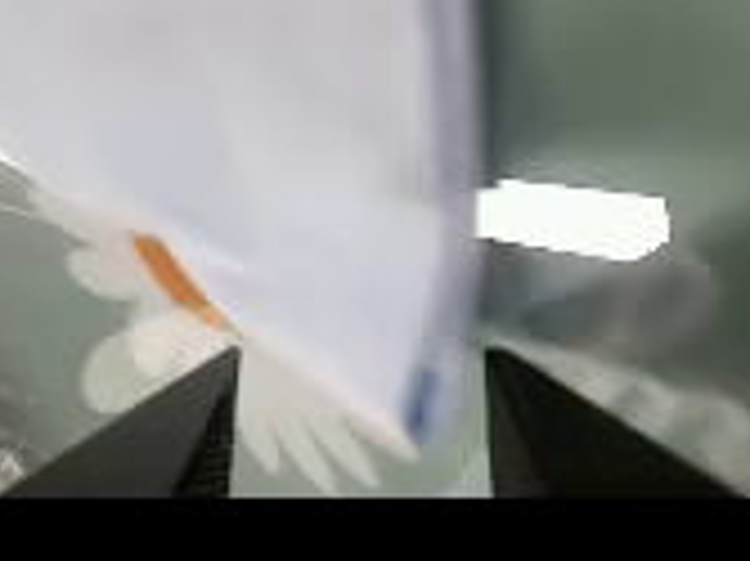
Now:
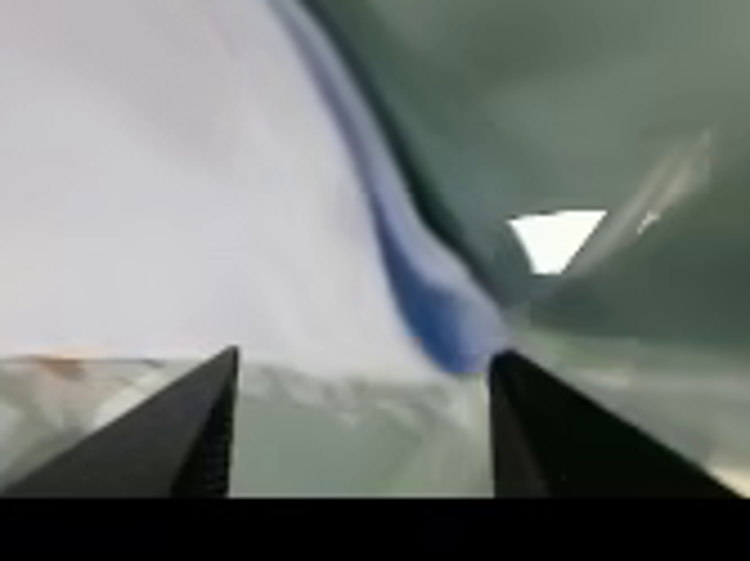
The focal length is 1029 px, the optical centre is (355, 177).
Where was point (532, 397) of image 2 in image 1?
on the gripper
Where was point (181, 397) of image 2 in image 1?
on the gripper
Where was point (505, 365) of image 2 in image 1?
on the gripper
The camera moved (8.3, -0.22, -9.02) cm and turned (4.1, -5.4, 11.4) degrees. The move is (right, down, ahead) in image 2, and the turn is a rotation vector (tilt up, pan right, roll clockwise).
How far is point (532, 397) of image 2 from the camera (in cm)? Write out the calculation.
In image 1: it moves with the camera, so can't triangulate
Depth by eye ≈ 17.0 cm
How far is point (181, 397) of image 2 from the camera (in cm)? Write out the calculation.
In image 1: it moves with the camera, so can't triangulate
Depth by eye ≈ 16.6 cm
